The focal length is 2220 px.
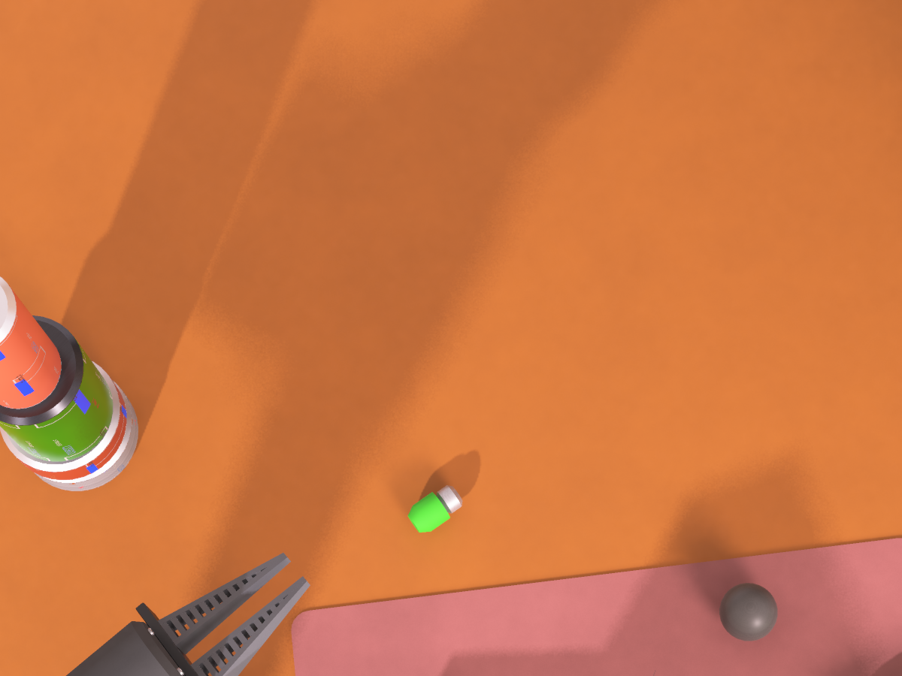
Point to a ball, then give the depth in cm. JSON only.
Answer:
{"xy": [748, 611], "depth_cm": 150.9}

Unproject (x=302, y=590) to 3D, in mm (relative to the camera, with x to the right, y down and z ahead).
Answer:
(-85, 145, 1274)

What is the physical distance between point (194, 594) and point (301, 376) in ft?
0.57

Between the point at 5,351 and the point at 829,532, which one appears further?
the point at 829,532

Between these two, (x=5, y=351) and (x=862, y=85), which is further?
(x=862, y=85)

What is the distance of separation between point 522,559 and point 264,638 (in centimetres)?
33.8

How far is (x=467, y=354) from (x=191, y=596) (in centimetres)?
26.3

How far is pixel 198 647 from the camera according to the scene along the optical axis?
155.9 centimetres

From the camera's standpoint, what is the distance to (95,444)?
1.52 m

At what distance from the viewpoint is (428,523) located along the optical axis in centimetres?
155.8

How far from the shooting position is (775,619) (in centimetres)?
151.9

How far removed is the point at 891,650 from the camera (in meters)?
1.54

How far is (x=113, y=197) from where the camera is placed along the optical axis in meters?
1.66

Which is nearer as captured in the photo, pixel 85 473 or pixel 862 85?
pixel 85 473

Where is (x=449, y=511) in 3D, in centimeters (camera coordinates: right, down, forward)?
(-0.1, 12.2, 156.4)

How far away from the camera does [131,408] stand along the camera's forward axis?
5.217ft

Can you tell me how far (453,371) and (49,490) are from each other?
0.993ft

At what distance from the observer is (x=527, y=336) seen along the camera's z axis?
1614mm
